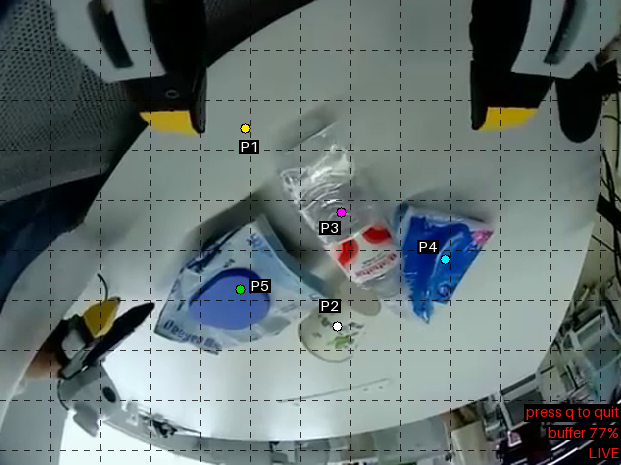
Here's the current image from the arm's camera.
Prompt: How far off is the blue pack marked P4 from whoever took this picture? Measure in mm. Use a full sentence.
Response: Seen from the camera, the blue pack marked P4 lies at a depth of 244 millimeters.

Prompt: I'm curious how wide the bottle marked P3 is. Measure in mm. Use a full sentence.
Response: To fit around the bottle marked P3, the fingers should spread 52 millimeters.

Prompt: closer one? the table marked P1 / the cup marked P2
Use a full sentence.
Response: In the depth comparison of the table marked P1 and the cup marked P2, the closer one is the table.

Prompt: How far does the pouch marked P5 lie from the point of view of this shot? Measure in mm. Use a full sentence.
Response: Seen from the camera, the pouch marked P5 lies at a depth of 240 millimeters.

